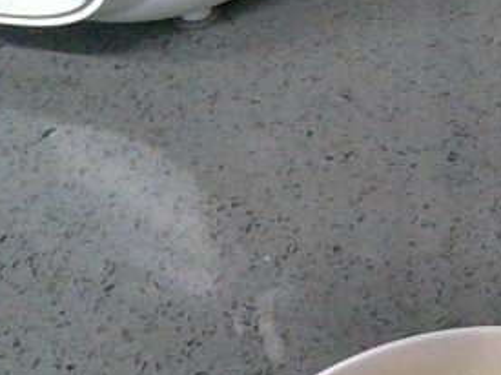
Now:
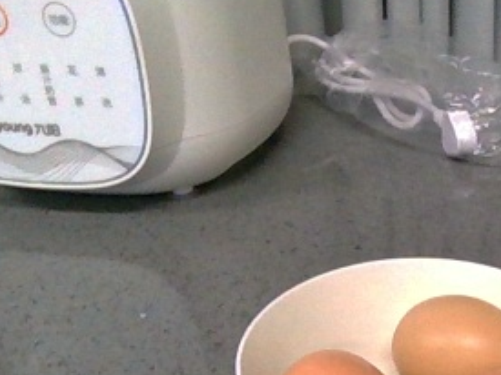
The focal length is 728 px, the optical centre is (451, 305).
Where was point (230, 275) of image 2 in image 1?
[241, 208]
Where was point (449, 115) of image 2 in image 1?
out of view
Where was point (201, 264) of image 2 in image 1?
[200, 179]
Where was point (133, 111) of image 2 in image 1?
out of view
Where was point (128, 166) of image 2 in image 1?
out of view
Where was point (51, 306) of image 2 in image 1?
out of view
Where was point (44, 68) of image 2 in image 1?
out of view
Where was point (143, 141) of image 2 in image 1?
out of view
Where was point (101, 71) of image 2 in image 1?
out of view
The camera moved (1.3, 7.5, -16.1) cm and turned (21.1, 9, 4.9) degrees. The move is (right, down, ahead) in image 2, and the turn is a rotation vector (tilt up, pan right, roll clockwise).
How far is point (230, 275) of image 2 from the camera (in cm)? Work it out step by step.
Same point in image 1: (241, 208)
Lens distortion: small
Without the rotation = (241, 208) rotated by (-21.1, -9, -4.9) degrees = (106, 508)
Shift in y = 508 − 275 = 233 px
Pixels from centre = 508 − 305 = 203 px
Depth = (focal length × move down − pixels from centre × move ahead) / shift = (728 × 7.5 − 203 × (-16.1)) / 233 = (5460 − (-3268.3)) / 233 = 8728.3 / 233 = 37.5 cm
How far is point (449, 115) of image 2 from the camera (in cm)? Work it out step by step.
Same point in image 1: out of view, so can't triangulate
Depth ≈ 51.7 cm
